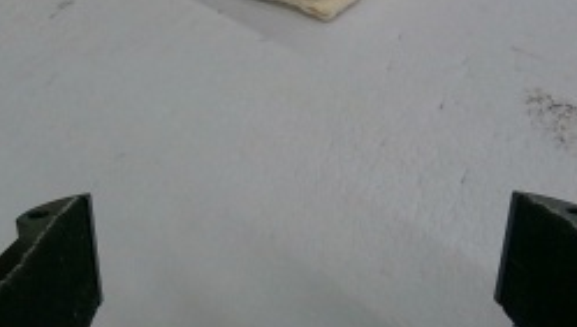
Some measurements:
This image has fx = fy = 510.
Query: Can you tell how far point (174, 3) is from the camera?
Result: 24.4 centimetres
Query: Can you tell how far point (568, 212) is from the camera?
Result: 9.0 centimetres
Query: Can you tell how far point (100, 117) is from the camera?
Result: 19.6 centimetres
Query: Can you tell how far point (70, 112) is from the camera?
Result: 20.0 centimetres
